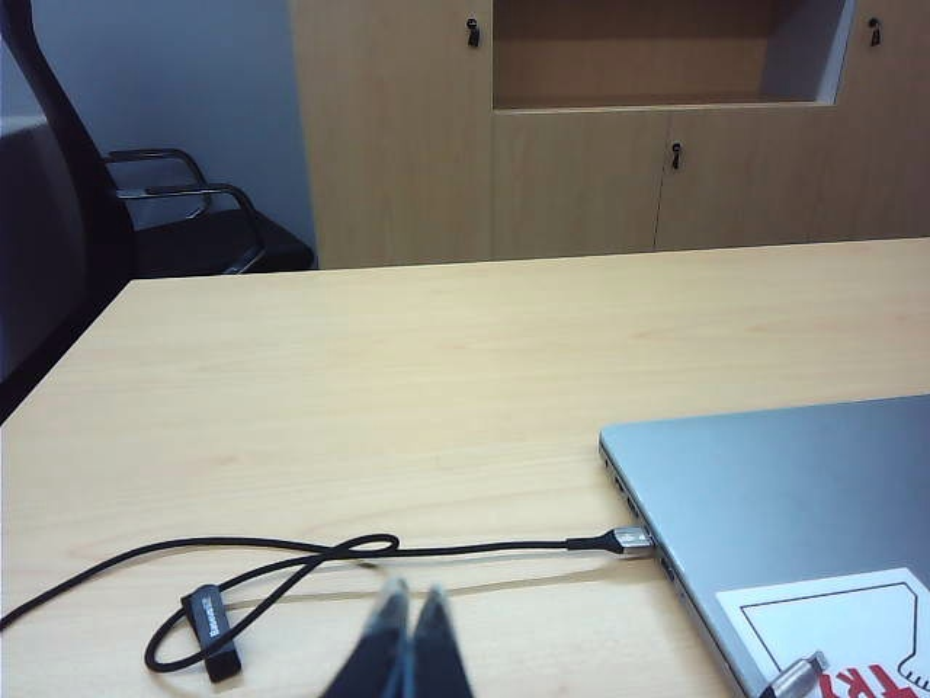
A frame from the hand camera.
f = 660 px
| the silver laptop @ 786,508 left/right from fingers | 160 mm to the right. |
| the silver laptop @ 786,508 depth from viewpoint | 328 mm. |
